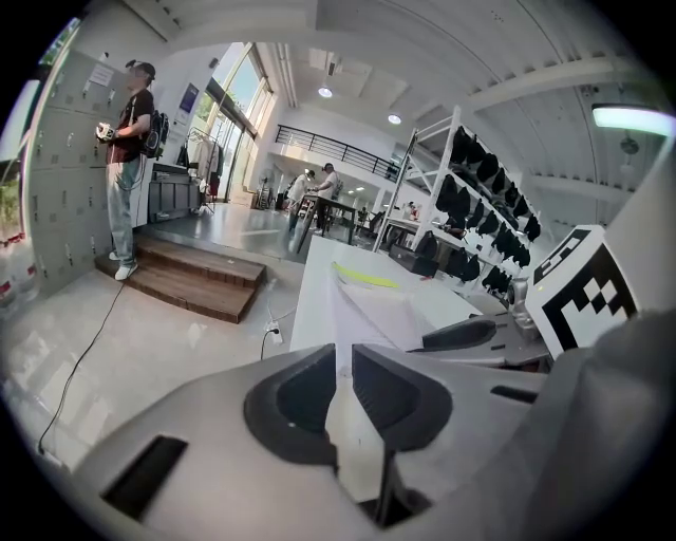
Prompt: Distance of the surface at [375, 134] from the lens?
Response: About 4972 millimeters.

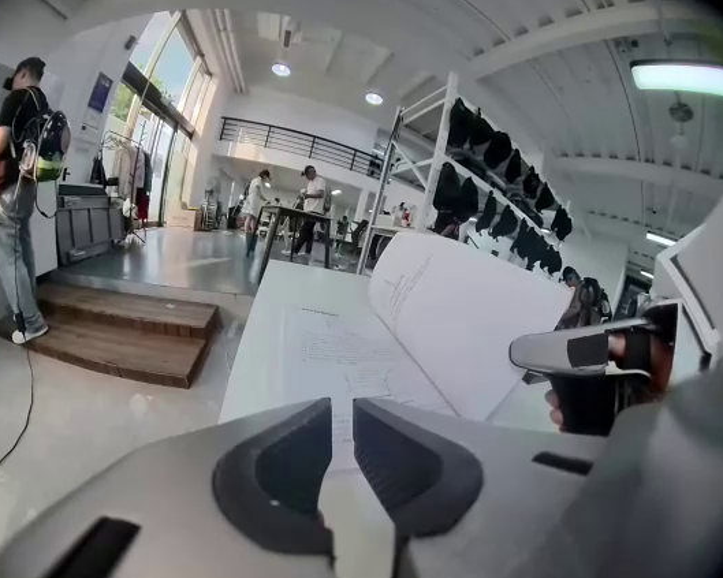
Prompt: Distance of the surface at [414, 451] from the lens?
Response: About 63 millimeters.

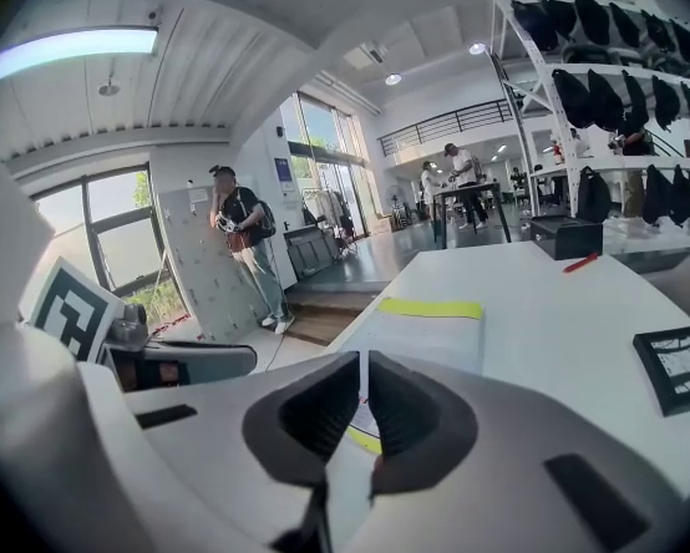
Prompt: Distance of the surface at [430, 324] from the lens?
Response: About 280 millimeters.

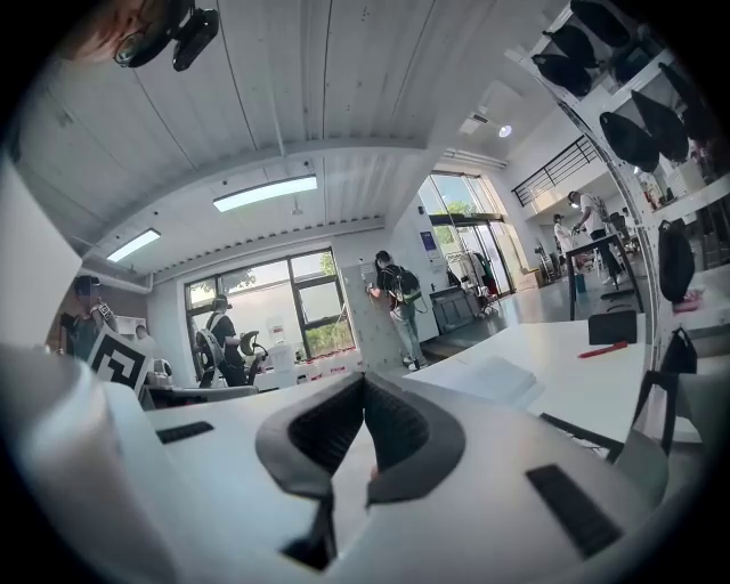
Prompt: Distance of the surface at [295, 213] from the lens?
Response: About 2028 millimeters.

